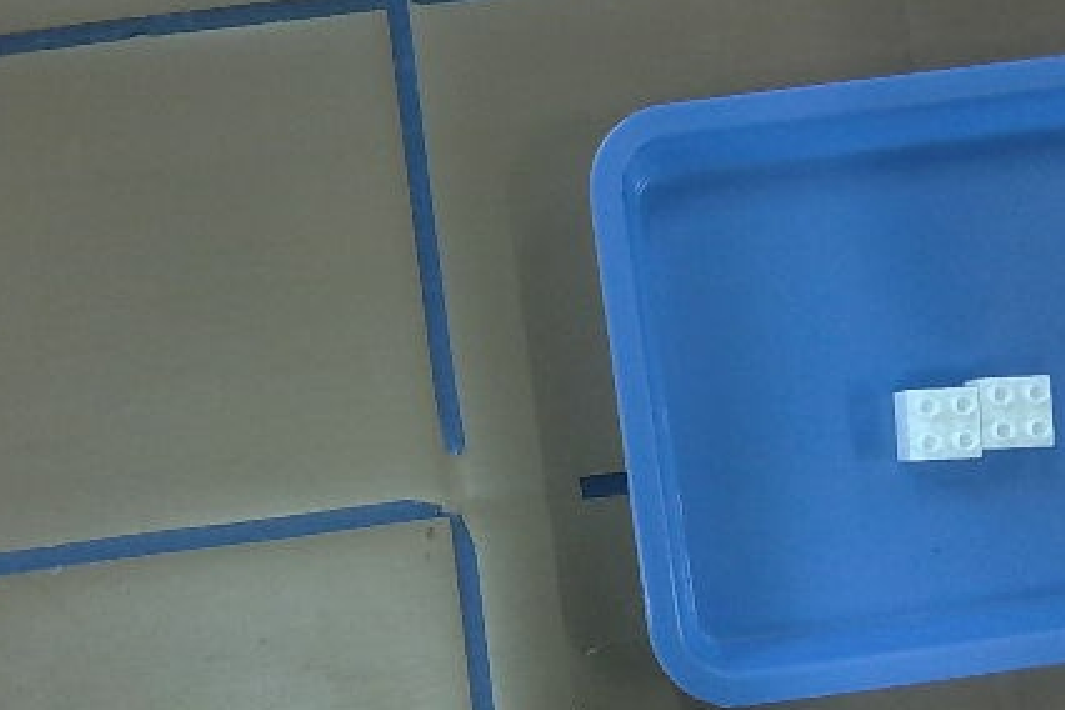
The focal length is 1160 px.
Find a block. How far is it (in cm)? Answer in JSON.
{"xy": [938, 421], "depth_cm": 51.7}
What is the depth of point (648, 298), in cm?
53.8
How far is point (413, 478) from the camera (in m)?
0.53
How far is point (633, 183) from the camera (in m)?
0.53
